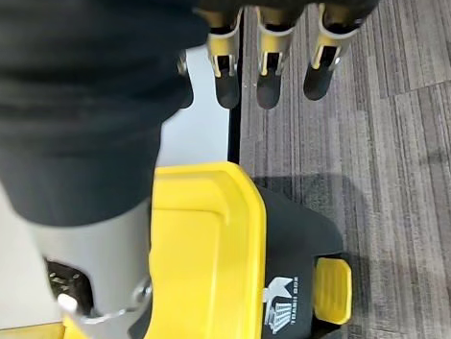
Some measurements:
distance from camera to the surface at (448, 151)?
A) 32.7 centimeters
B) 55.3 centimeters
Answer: B) 55.3 centimeters
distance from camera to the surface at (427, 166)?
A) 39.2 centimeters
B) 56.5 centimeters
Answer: B) 56.5 centimeters
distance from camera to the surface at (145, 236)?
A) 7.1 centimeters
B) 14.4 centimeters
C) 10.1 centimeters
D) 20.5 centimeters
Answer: A) 7.1 centimeters
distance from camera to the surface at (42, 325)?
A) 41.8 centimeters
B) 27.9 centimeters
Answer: A) 41.8 centimeters
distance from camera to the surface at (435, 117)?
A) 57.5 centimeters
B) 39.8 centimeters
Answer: A) 57.5 centimeters
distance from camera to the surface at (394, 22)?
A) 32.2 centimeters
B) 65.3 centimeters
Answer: B) 65.3 centimeters
